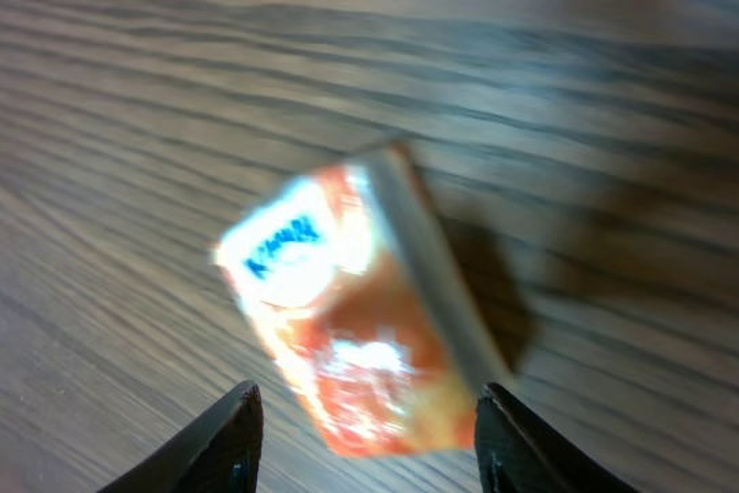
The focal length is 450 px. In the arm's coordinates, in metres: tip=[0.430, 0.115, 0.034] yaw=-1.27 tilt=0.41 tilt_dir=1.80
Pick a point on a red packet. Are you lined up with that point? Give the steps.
Red packet: at (335, 260)
Going straight down, the gripper lands at: (383, 379)
Error right in the picture: about -0.012 m
Error up in the picture: about 0.028 m
Picture right, in the arm's axes = (cos(yaw), sin(yaw)) = (cos(-1.27), sin(-1.27)) = (0.296, -0.955)
Picture up, in the arm's axes = (-sin(yaw), cos(yaw)) = (0.955, 0.296)
Move = error right * picture right + error up * picture up = -0.012 * (0.296, -0.955) + 0.028 * (0.955, 0.296) = (0.023, 0.020) m
Target = tip + move = (0.430, 0.115) + (0.023, 0.020) = (0.453, 0.135) m
Length of the move = sqrt(0.023^2 + 0.020^2) = 0.030 m
Lined up (within 0.02 m)? 0.030 >= 0.02, so no
